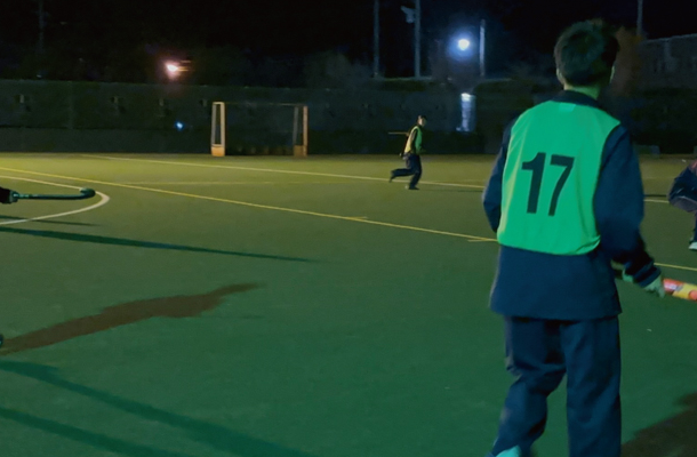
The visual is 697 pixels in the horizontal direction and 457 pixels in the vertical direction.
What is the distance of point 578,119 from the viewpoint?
3.93 metres

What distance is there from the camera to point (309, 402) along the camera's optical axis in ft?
19.1

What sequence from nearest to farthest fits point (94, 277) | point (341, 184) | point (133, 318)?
point (133, 318)
point (94, 277)
point (341, 184)

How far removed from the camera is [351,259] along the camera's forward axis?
1144cm

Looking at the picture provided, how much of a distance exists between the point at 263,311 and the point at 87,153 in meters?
33.1

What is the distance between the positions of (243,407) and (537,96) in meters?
46.0

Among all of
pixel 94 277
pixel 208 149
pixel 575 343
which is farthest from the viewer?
pixel 208 149

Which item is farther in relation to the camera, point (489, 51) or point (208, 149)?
point (489, 51)

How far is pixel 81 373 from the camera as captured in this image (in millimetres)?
6349

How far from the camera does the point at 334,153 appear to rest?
146ft

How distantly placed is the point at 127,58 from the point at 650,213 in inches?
2075

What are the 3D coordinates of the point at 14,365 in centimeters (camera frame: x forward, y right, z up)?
(651, -203, -83)

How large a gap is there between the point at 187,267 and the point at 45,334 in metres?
3.33

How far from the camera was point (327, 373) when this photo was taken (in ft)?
21.3

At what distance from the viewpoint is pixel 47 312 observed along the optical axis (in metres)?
8.20

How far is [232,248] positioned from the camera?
12274 millimetres

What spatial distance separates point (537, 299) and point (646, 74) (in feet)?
206

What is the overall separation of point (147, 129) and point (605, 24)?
40.4 metres

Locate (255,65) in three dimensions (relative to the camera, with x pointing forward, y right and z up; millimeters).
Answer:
(68028, -5813, 10144)

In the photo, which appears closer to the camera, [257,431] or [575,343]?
[575,343]

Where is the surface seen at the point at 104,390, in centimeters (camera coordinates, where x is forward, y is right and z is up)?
(598, -136, -90)

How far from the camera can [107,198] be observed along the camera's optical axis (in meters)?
18.9

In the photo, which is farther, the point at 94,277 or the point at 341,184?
the point at 341,184
